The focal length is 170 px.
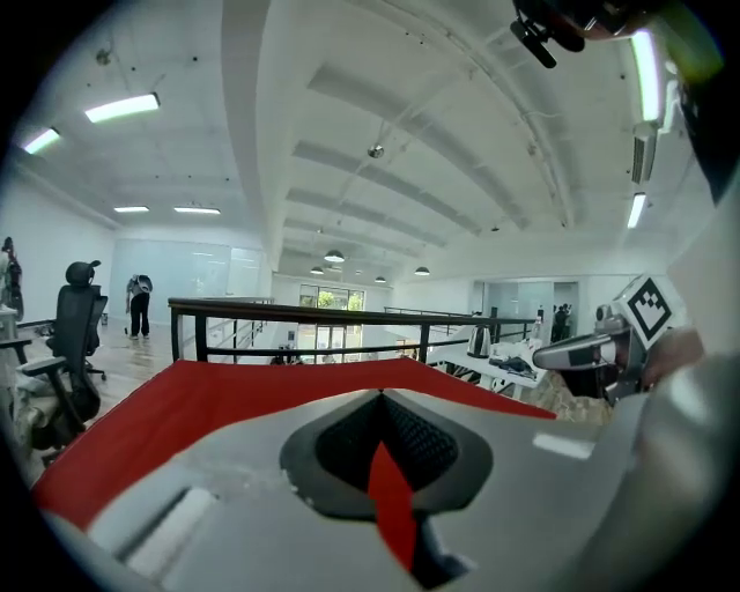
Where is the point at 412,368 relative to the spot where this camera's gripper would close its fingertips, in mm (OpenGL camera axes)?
(178, -284, -749)

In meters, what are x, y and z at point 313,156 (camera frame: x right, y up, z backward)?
(-1.121, 2.648, -2.522)

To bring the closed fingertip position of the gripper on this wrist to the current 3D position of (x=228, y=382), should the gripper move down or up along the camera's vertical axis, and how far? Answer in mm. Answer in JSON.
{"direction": "down", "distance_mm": 219}

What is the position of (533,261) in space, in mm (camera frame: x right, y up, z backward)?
(4127, 1076, -3606)

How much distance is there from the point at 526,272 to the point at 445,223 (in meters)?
2.70

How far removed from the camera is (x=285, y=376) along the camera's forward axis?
608 millimetres

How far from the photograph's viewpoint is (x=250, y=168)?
1105mm

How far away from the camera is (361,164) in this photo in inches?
108.60

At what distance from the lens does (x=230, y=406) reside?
35.2cm

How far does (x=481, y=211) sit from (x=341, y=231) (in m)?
4.20

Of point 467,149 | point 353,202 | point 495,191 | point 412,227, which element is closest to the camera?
point 467,149

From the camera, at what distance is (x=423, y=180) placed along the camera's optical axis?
319.6 cm

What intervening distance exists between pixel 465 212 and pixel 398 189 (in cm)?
204.9

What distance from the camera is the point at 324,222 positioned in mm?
5087

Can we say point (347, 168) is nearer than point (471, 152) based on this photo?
No

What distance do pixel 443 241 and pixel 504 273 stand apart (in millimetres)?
2546

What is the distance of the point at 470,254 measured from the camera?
5.30m

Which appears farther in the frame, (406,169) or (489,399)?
(406,169)

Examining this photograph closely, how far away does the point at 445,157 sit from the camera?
2.15 meters

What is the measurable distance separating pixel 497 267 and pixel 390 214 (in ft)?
11.56

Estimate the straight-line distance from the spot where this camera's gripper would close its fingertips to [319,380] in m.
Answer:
0.61

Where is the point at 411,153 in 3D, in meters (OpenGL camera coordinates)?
(0.611, 2.613, -2.471)

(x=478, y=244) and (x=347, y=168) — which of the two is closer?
(x=347, y=168)

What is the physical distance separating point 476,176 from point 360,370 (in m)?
3.62

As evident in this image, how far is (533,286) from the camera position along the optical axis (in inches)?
183.76

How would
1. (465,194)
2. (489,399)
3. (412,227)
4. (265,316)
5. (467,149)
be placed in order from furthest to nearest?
(412,227), (465,194), (467,149), (265,316), (489,399)

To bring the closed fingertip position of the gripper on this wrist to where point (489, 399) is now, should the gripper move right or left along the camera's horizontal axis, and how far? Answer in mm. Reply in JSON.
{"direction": "right", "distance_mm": 404}
